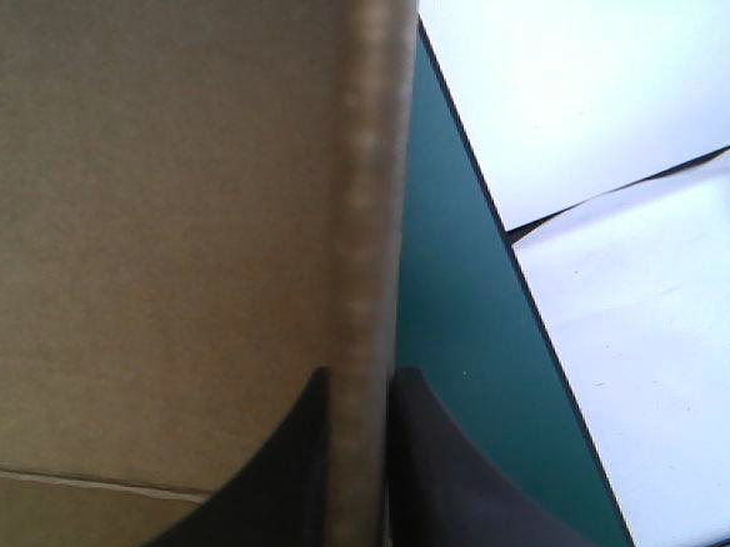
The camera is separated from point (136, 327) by 0.183 m.
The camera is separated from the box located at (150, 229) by 0.176 m.
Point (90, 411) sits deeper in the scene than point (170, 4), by 0.027 m.
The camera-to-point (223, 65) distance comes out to 0.166 m.
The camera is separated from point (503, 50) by 0.287 m.
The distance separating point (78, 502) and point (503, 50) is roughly 0.250 m.
